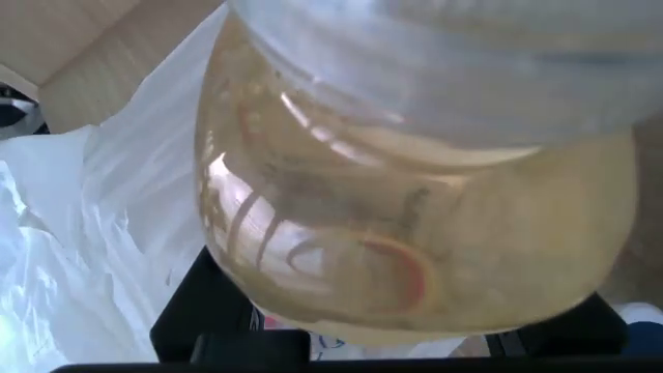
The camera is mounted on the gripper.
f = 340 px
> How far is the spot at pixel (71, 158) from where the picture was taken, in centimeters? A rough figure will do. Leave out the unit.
20
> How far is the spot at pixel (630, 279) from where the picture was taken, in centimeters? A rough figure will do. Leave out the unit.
21
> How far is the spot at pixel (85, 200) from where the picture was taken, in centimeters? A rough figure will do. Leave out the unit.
21
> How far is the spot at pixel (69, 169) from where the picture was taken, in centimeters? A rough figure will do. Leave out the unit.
20
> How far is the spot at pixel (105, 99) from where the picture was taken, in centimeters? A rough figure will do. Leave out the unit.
42
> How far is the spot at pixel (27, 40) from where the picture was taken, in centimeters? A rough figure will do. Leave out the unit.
43
